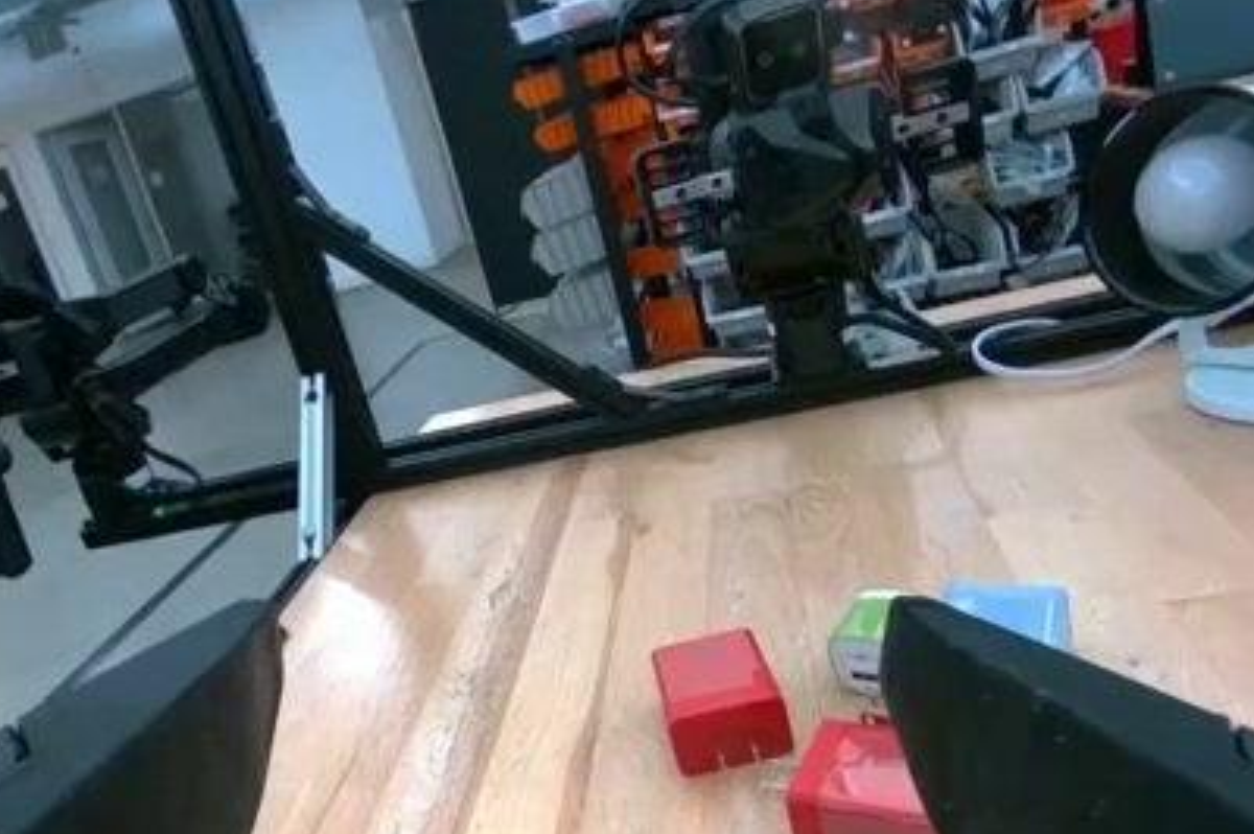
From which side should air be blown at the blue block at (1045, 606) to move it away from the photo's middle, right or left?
left
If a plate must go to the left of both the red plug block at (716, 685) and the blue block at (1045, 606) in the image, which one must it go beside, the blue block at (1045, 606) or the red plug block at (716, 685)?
the red plug block
